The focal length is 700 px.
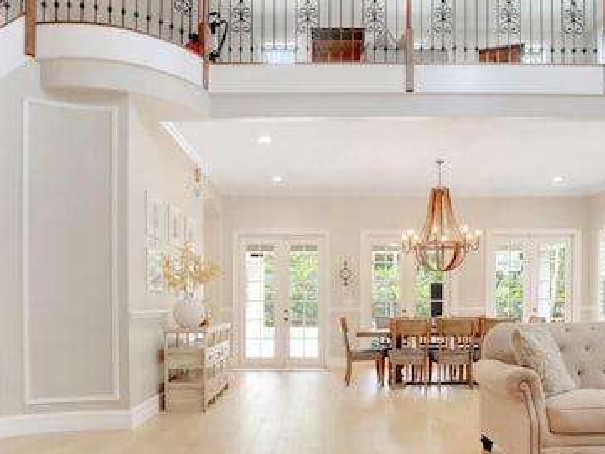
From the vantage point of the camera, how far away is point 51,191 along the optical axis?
5926 millimetres

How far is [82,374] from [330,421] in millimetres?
2245

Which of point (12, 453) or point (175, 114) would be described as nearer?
point (12, 453)

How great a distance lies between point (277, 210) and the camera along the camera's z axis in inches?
469

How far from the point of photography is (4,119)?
562 cm

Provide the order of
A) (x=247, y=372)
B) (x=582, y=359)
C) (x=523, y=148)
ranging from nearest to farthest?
(x=582, y=359) → (x=523, y=148) → (x=247, y=372)

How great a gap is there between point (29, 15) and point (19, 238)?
182 centimetres

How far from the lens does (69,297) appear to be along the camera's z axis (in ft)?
19.5

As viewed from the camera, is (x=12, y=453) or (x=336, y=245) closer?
(x=12, y=453)

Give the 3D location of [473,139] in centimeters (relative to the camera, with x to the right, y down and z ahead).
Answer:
(192, -98, 778)

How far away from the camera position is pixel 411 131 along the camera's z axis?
7293mm

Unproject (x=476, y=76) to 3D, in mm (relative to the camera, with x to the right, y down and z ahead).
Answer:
(1640, -1419, 6480)

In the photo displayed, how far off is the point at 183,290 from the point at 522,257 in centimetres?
660

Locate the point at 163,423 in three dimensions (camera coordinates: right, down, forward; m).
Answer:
(-1.23, 1.72, 6.35)

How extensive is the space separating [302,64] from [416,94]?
1108 mm

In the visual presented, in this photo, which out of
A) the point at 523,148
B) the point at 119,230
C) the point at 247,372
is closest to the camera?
the point at 119,230

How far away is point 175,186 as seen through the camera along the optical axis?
7791 millimetres

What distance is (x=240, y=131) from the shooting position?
7.32m

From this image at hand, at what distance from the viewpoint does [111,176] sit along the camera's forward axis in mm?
6067

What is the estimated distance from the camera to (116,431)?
589 cm

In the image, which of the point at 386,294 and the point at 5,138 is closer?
the point at 5,138

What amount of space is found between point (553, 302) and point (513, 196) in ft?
6.25

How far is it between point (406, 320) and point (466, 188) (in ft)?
12.2
